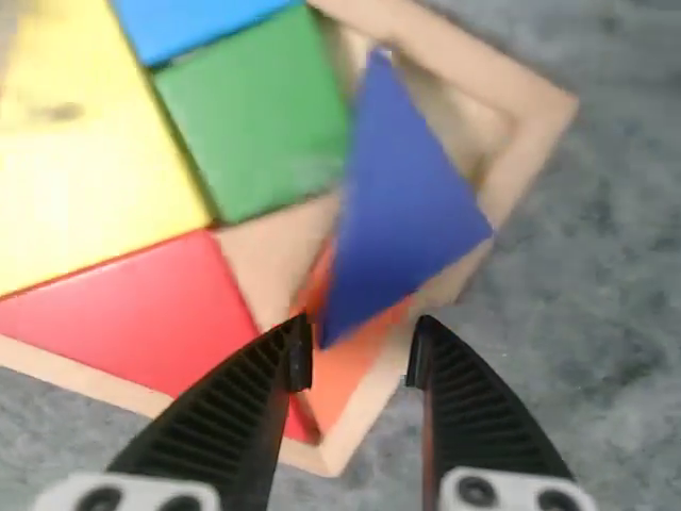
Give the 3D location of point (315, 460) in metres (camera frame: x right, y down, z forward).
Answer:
(-0.010, 0.058, 0.137)

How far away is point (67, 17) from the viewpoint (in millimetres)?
95

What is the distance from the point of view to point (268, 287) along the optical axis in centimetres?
11.6

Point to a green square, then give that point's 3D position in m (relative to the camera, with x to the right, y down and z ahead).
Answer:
(250, 118), at (-0.021, -0.029, 0.102)

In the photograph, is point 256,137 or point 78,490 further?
point 256,137

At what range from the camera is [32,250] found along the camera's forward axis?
0.112 metres

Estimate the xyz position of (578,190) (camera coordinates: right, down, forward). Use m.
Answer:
(0.056, -0.016, 0.119)

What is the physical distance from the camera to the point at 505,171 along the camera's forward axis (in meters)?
0.109

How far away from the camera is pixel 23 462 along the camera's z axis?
0.482 feet

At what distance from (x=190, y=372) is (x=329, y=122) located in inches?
2.85

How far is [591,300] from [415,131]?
7.5 centimetres

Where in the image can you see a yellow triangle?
(86, 160)

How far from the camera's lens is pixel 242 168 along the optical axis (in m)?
0.106

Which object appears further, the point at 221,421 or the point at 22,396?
the point at 22,396

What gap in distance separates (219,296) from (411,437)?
0.073 metres

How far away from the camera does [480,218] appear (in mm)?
101

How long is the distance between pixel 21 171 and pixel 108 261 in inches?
1.03

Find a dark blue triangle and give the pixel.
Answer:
(399,213)

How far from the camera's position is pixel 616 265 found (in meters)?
0.127

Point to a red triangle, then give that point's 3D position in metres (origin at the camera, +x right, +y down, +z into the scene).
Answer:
(129,309), at (-0.054, 0.013, 0.118)

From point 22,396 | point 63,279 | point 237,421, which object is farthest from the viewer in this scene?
point 22,396
